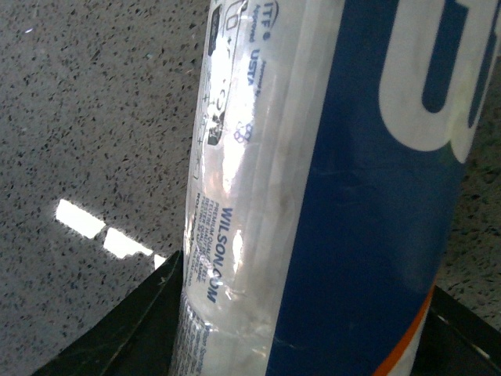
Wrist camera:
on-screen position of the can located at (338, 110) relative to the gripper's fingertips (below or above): Above.
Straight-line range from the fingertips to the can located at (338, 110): 56 mm.
